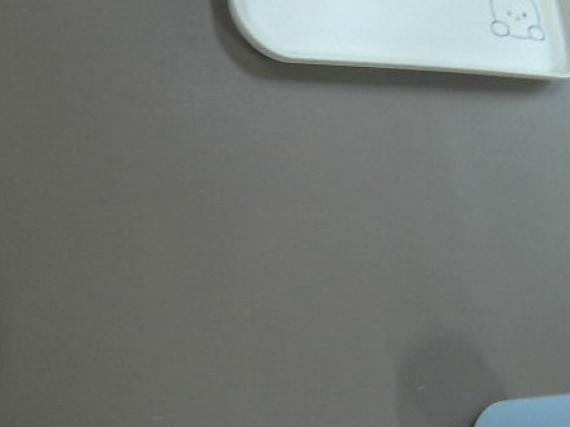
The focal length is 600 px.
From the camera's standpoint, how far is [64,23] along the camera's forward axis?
29.3 cm

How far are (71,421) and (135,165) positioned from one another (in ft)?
0.40

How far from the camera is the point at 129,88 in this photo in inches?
11.89

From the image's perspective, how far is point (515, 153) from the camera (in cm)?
43.1

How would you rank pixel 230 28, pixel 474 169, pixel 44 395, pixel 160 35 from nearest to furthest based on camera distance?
pixel 44 395
pixel 160 35
pixel 230 28
pixel 474 169

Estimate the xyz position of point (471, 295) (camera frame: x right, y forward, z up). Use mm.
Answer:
(119, 382, -52)

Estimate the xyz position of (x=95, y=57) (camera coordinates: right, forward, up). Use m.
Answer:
(-0.093, 0.297, 0.077)

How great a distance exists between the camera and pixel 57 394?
0.836 feet

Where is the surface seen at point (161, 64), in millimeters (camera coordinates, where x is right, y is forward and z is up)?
(-64, 313, 77)

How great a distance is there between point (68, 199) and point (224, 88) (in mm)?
105

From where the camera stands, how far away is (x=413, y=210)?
0.37 m

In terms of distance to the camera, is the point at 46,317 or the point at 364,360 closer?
the point at 46,317

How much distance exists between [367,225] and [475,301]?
3.65 inches

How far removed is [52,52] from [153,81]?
0.05 meters

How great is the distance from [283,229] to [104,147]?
102 mm

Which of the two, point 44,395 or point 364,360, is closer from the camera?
point 44,395

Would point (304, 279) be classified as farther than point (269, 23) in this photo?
No

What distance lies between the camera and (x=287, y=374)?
0.31 metres

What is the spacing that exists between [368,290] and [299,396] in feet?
0.24

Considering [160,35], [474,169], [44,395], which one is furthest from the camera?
[474,169]

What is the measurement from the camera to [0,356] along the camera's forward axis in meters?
0.25

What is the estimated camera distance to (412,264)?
365 mm

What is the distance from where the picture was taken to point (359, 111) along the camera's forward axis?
37.0 centimetres
